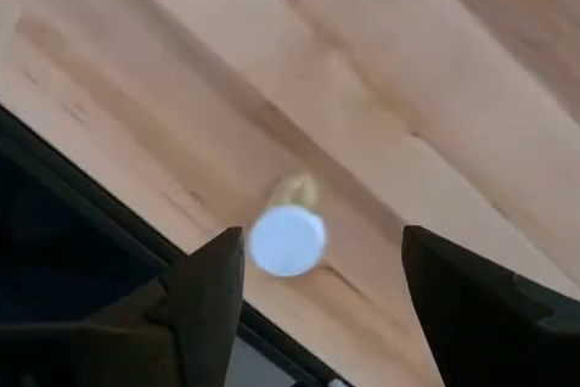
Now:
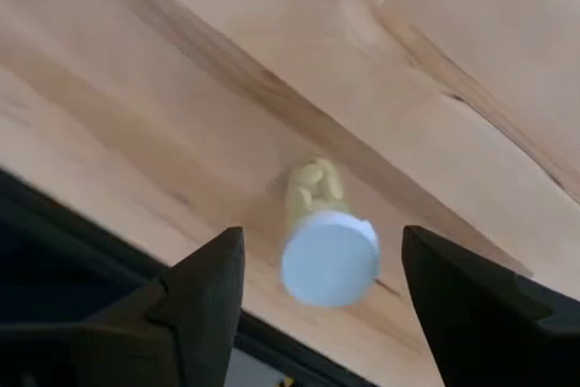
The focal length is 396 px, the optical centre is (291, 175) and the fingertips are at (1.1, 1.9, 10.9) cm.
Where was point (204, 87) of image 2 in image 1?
[220, 111]
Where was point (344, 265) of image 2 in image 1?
[297, 246]
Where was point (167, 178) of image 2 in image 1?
[185, 177]
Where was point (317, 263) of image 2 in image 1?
[276, 242]
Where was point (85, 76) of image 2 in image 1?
[133, 93]
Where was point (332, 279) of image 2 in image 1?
[287, 256]
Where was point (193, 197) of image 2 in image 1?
[204, 194]
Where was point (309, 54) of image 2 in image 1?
[302, 92]
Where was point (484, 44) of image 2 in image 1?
[438, 94]
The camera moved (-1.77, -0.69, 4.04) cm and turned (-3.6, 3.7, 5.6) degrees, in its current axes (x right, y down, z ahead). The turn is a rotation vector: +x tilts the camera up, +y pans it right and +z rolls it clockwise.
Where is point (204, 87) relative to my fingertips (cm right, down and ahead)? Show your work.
Same point in image 1: (220, 111)
Lens distortion: small
Corrected for the turn = (220, 111) rotated by (3.6, -3.7, -5.6) degrees = (185, 93)
Parallax in x = 185 - 204 = -19 px
Pixels from centre = 185 - 291 = -106 px
Depth = (focal length * move right - pixels from centre * move ahead) / parallax = (396 * (-1.77) - (-106) * 4.04) / (-19) = (-700.92 - (-428.24)) / (-19) = -272.68 / (-19) = 14.4 cm
Right of the camera = (x - centre x) * depth / focal length = (204 - 291) * 14.4 / 396 = -3.2 cm
Down from the camera = (y - centre y) * depth / focal length = (87 - 175) * 14.4 / 396 = -3.2 cm
Offset = (right, down, depth) - fingertips = (-3.2, -3.2, 14.4) - (1.1, 1.9, 10.9) = (-4.3, -5.1, 3.5) cm
Would closing now pinch that exact spot? no
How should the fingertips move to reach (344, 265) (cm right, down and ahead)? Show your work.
Same point in image 1: (297, 246)
Lens distortion: small
Corrected for the turn = (297, 246) rotated by (3.6, -3.7, -5.6) degrees = (277, 221)
Parallax in x = 277 - 344 = -67 px
Pixels from centre = 277 - 291 = -14 px
Depth = (focal length * move right - pixels from centre * move ahead) / parallax = (396 * (-1.77) - (-14) * 4.04) / (-67) = (-700.92 - (-56.56)) / (-67) = -644.36 / (-67) = 9.6 cm
Right of the camera = (x - centre x) * depth / focal length = (344 - 291) * 9.6 / 396 = 1.3 cm
Down from the camera = (y - centre y) * depth / focal length = (265 - 175) * 9.6 / 396 = 2.2 cm
Offset = (right, down, depth) - fingertips = (1.3, 2.2, 9.6) - (1.1, 1.9, 10.9) = (0.2, 0.3, -1.3) cm
Would closing now pinch that exact spot? yes
